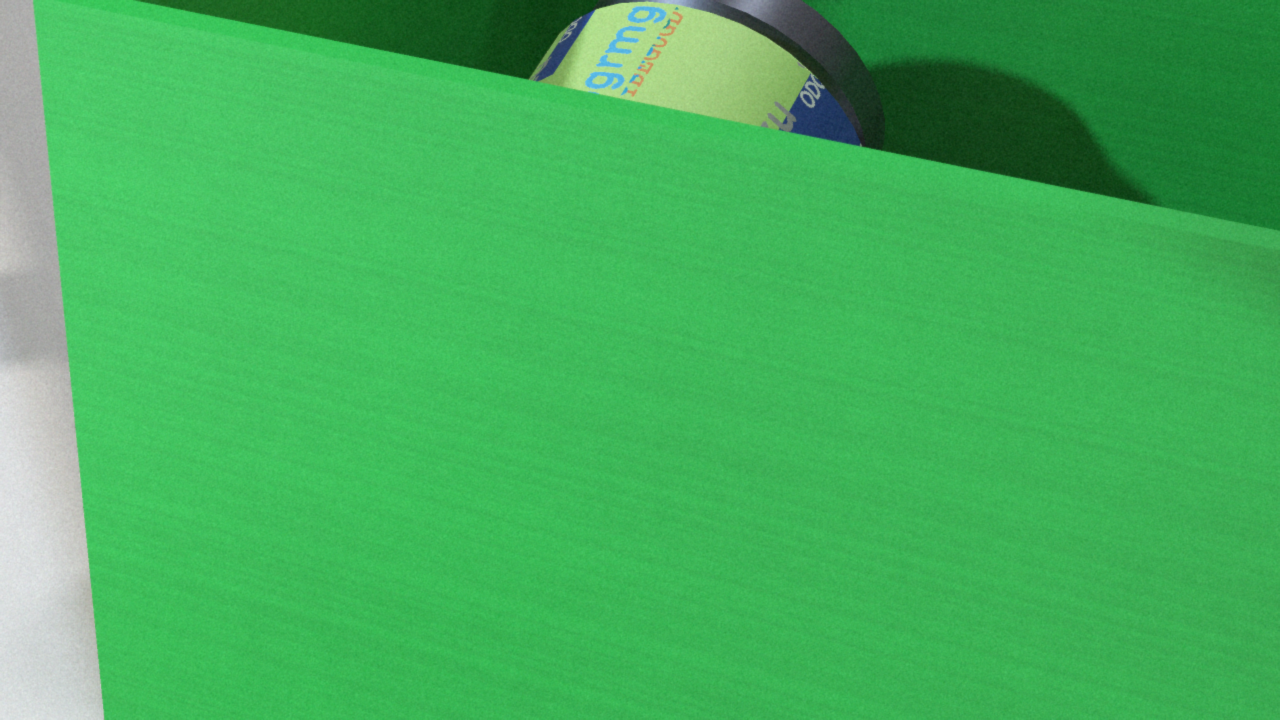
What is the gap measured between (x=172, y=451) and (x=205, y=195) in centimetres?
5.7

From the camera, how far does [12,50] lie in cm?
98.4

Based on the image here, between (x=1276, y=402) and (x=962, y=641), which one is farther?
(x=962, y=641)

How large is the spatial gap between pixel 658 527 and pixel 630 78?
117mm

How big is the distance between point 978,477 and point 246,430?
14.2 cm

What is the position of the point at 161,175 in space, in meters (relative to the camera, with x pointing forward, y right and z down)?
(0.424, -0.086, -0.033)

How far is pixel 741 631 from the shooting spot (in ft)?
1.357

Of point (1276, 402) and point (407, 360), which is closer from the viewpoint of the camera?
point (1276, 402)

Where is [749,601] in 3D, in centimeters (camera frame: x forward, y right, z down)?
(41.0, 1.9, 4.2)

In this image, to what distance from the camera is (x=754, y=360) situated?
0.388m

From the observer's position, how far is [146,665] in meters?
0.482

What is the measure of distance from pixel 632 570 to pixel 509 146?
0.080m

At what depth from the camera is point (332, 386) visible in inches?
16.88

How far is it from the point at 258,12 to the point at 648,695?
6.28 inches

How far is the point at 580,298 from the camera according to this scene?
0.397 metres

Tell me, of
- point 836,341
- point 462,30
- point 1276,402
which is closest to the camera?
point 1276,402

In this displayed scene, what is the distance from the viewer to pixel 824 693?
41.2 centimetres

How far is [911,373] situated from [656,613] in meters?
0.073

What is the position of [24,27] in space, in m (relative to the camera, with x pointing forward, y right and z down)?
(1.008, -0.262, -0.142)

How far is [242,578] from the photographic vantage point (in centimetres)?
46.0

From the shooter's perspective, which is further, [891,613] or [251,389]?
[251,389]

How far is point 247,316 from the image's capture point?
0.430 metres

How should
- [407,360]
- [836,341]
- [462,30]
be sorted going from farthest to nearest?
[462,30]
[407,360]
[836,341]
